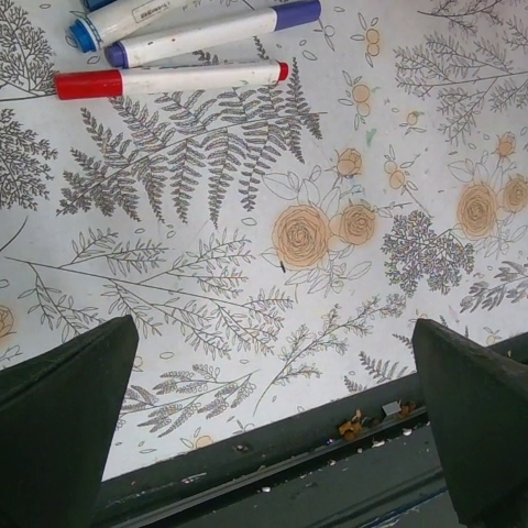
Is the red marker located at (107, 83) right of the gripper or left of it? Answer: left
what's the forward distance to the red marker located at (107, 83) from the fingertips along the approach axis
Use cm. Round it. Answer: 14 cm
